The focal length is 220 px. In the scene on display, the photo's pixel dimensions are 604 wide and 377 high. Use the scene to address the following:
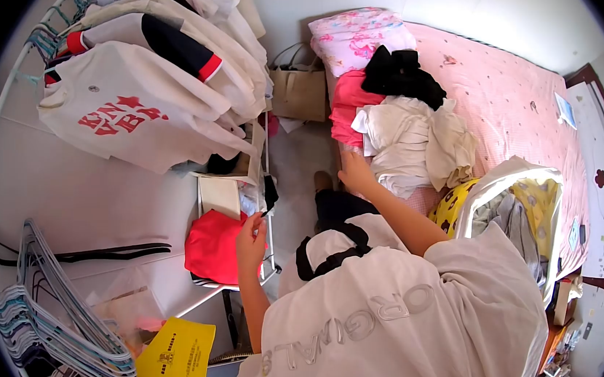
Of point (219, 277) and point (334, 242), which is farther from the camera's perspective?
point (219, 277)

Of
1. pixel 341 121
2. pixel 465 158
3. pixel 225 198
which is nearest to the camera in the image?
pixel 465 158

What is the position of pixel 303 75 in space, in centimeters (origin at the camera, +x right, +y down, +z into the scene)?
(0.2, -63.1, 113.2)

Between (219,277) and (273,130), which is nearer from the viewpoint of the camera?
(219,277)

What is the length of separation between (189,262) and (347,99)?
970mm

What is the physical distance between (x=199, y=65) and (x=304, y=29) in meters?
0.870

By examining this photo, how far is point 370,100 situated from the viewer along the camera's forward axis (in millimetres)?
747

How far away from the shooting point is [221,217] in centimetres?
101.2

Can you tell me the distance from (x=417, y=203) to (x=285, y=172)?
2.737ft

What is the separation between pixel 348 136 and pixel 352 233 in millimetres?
452

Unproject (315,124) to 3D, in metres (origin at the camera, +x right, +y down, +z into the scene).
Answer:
(0.083, -0.409, 1.393)

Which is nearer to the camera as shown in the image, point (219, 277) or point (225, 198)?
point (219, 277)

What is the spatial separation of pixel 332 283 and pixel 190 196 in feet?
3.309

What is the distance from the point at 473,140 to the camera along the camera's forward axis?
620 millimetres

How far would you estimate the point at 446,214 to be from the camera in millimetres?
543

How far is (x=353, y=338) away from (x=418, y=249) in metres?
0.252

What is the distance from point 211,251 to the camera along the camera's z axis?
2.936 feet

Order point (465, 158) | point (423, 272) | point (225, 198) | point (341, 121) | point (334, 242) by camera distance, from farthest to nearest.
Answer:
point (225, 198) → point (341, 121) → point (465, 158) → point (334, 242) → point (423, 272)

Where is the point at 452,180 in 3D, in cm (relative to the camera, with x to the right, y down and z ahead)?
(50.5, -3.4, 63.0)

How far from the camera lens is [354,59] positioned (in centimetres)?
75.9

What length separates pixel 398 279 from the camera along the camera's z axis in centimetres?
19.7

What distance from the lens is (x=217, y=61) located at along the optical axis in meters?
0.323

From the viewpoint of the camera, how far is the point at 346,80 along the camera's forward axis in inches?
31.04
